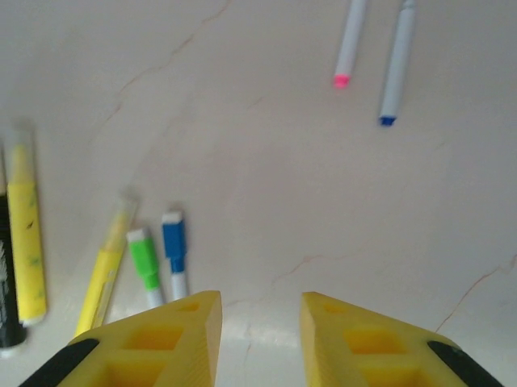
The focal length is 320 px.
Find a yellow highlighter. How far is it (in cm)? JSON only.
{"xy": [111, 250], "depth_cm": 20.9}
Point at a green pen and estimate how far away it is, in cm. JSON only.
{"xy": [140, 243], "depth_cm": 21.0}
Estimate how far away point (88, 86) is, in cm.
21.1
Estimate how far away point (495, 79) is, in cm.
20.1
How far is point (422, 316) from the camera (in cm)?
21.7
